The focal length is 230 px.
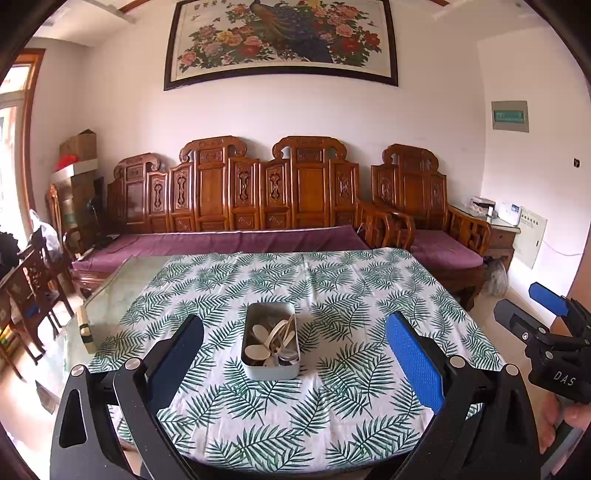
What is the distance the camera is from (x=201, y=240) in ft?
4.50

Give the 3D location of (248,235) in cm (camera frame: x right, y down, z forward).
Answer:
(-30.5, -10.6, 145.4)

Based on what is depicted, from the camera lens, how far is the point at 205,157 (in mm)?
1445

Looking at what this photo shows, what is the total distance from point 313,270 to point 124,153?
1.84 m

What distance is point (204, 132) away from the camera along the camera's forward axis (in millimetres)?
1408

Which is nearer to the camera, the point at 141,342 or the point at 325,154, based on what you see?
the point at 141,342

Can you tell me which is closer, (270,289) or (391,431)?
(391,431)

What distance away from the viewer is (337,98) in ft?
4.43

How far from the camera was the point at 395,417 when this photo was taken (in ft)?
1.05

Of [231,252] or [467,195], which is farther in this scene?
[467,195]

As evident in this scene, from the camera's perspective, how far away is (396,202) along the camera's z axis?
5.109ft

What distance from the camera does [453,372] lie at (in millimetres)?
62

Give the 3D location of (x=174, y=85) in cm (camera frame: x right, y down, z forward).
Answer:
(-92.1, -127.0, 121.3)

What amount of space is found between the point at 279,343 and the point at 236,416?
20.5 centimetres

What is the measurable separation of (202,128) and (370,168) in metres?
1.28

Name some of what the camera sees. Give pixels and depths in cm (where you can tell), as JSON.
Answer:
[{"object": "small block", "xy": [86, 332]}, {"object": "pale grey rectangular box", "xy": [270, 369], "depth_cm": 40.0}, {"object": "leaf-print tablecloth", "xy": [332, 288], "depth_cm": 73.0}, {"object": "carved wooden sofa", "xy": [240, 207], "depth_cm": 153.4}]

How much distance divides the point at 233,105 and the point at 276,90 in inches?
12.77

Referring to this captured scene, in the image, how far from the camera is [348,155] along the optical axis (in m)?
1.52
